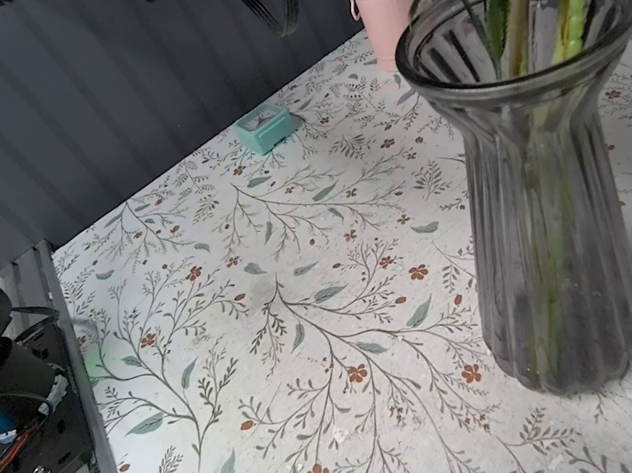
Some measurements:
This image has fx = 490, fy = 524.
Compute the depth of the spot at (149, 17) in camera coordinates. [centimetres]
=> ~73.1 cm
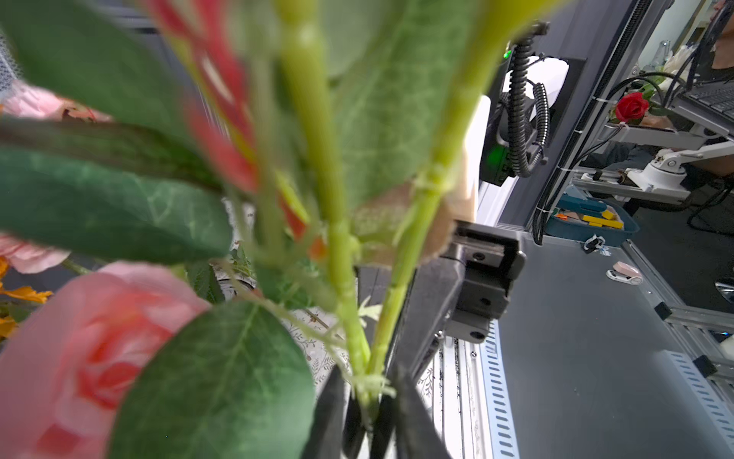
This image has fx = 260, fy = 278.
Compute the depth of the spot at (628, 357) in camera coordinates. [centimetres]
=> ~50.7 cm
